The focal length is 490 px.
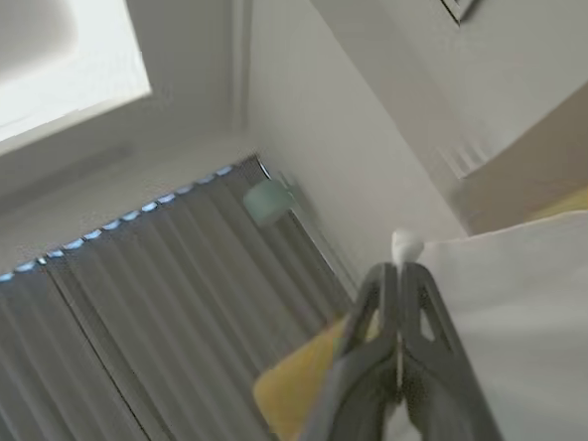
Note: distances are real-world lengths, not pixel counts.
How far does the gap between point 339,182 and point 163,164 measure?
5.242 ft

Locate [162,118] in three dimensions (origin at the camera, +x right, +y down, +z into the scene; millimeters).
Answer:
(-808, -642, 3311)

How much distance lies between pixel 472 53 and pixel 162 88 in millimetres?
1964

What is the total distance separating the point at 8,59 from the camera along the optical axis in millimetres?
2396

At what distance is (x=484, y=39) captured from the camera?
5.224ft

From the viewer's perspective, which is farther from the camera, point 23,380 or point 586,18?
point 23,380

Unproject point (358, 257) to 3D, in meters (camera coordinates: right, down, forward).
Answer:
(0.395, 0.229, 2.969)

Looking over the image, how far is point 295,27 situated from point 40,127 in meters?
1.50

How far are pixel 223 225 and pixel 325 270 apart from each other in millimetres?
797

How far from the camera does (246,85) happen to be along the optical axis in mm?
3204

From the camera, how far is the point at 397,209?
7.117 feet

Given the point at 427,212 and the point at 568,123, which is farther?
the point at 427,212

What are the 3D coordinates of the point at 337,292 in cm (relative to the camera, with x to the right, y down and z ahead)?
(32.3, 53.4, 359.3)

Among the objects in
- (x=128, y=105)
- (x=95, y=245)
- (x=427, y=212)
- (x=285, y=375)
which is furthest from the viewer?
(x=95, y=245)

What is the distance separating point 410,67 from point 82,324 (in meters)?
2.65

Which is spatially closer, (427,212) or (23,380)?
(427,212)

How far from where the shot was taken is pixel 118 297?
345.2 cm

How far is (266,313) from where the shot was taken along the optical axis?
350.7cm

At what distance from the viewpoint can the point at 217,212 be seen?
3.70m

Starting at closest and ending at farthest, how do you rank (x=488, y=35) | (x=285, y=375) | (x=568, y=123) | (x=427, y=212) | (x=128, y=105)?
(x=568, y=123)
(x=488, y=35)
(x=427, y=212)
(x=285, y=375)
(x=128, y=105)

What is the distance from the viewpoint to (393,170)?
2027 mm

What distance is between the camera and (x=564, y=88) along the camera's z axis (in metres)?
1.38

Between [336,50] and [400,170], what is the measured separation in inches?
21.36
